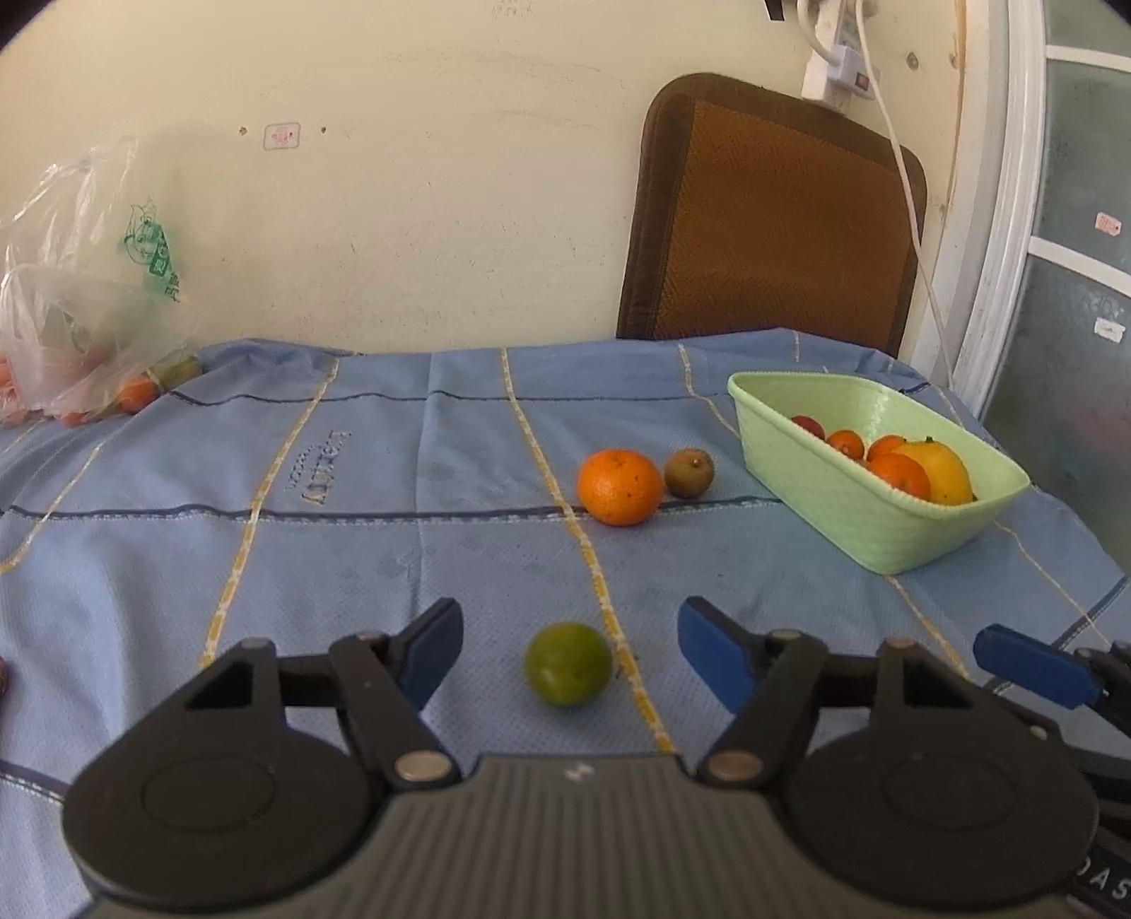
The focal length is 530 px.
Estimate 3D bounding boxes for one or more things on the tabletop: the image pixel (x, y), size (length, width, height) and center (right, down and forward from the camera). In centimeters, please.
1. green lime: [567, 664], [2.7, 1.9, 2.1], [0.1, 6.7, 15.6] cm

